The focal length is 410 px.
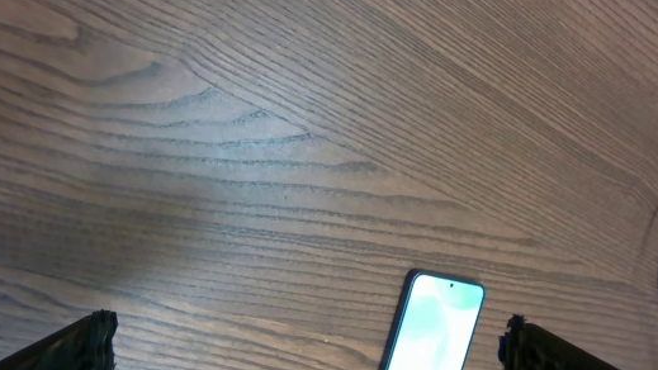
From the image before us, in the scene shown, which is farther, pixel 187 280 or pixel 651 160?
pixel 651 160

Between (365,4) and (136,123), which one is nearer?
(136,123)

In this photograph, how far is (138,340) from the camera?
0.729 feet

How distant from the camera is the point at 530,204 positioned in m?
0.354

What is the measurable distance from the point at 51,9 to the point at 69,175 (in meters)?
0.078

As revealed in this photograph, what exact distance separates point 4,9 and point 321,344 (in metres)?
0.253

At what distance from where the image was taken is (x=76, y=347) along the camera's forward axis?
79 millimetres

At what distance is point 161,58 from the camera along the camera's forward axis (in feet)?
0.696

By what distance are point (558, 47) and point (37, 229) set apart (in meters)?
0.390

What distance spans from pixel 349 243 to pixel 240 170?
90 mm

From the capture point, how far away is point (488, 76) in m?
0.317

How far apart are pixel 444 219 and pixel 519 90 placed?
0.122m

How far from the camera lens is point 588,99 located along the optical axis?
14.71 inches

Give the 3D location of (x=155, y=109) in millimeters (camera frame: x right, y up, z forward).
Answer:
(-91, 40, 213)

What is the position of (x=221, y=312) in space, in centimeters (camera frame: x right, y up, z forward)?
(-6.4, -7.6, 24.2)

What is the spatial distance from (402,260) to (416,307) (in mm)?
35

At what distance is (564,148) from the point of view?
0.366m

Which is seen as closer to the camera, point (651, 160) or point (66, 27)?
point (66, 27)

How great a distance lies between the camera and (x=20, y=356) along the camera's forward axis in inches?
2.69

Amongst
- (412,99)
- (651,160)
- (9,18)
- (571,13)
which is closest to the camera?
(9,18)

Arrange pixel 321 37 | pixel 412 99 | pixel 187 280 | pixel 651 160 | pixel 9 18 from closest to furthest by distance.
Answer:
pixel 9 18
pixel 187 280
pixel 321 37
pixel 412 99
pixel 651 160

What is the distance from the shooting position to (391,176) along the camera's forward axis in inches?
11.27

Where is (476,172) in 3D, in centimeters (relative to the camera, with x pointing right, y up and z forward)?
(11.3, 0.9, 32.2)
